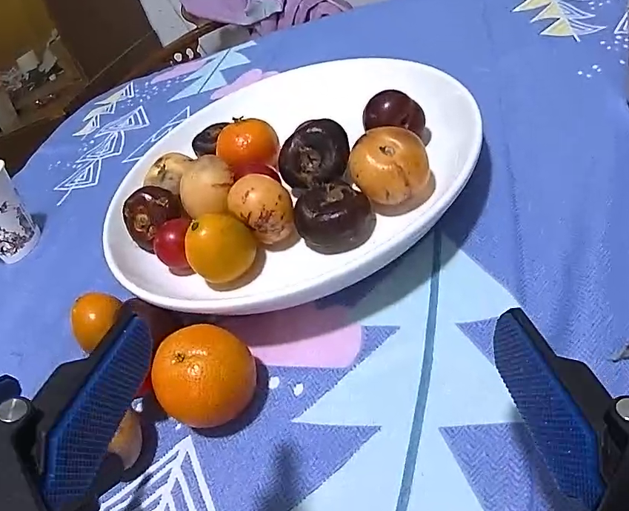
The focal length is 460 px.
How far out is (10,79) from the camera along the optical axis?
1360 millimetres

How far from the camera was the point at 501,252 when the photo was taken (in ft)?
0.717

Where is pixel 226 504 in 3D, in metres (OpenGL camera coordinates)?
(-0.038, -0.109, -0.175)

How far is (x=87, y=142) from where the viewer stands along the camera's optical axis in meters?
0.544

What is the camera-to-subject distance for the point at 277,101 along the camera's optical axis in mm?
376

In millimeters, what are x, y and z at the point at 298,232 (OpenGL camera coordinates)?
(-9, 12, -249)

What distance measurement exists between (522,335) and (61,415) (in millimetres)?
101

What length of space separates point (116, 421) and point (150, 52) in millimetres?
1538

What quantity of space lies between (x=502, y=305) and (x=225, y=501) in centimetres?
15.1

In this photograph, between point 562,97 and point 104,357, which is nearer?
point 104,357

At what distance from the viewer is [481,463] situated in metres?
0.153

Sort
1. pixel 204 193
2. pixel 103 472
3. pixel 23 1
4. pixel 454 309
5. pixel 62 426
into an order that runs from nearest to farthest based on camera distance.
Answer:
1. pixel 62 426
2. pixel 103 472
3. pixel 454 309
4. pixel 204 193
5. pixel 23 1

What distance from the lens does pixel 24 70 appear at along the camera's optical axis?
53.87 inches

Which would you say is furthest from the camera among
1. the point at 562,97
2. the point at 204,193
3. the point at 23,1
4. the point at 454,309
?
the point at 23,1

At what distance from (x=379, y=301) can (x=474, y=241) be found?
0.059m

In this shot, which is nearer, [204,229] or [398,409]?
[398,409]

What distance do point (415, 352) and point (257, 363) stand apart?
0.254 feet

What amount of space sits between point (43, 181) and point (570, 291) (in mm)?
567

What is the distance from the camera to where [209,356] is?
0.188 m

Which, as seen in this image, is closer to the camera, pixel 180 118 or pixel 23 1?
pixel 180 118

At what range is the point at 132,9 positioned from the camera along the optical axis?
1272 millimetres

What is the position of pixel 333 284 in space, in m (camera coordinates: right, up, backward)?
(0.008, -0.013, -0.203)

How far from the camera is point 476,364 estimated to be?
184mm
